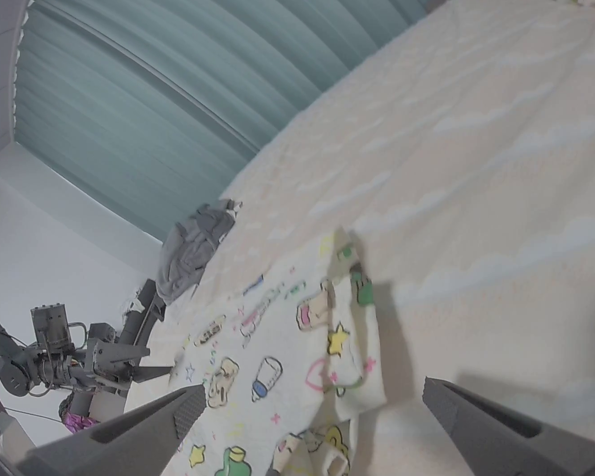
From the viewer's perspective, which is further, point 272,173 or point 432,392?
point 272,173

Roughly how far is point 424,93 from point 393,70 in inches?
9.61

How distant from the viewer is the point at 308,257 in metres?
0.19

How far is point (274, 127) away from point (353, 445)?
160.8 cm

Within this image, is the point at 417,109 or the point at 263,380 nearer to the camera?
the point at 263,380

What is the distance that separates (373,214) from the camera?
20.2 cm

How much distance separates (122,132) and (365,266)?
2148 mm

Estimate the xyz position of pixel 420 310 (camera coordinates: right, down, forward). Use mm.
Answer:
(73, 41, 121)

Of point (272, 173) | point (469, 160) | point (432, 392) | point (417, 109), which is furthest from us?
point (272, 173)

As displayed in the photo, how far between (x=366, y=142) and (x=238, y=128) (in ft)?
4.65

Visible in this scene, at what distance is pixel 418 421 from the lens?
83 mm

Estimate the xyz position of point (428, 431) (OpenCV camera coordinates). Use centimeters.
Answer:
(6.3, 9.1, 7.6)

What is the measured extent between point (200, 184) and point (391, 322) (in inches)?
78.54

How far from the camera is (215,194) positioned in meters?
1.92

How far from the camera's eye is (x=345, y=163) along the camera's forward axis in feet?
1.04

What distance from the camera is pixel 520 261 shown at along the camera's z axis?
0.294 feet

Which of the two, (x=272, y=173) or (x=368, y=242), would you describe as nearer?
(x=368, y=242)

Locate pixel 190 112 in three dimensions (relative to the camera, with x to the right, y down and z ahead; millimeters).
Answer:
(-715, -858, 1409)

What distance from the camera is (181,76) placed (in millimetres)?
1235

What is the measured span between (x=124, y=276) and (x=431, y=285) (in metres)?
2.76

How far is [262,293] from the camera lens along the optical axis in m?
0.21

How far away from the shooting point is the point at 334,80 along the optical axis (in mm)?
1194

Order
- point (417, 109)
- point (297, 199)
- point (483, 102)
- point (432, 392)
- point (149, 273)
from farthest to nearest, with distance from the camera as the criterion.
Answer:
point (149, 273) > point (297, 199) > point (417, 109) > point (483, 102) > point (432, 392)
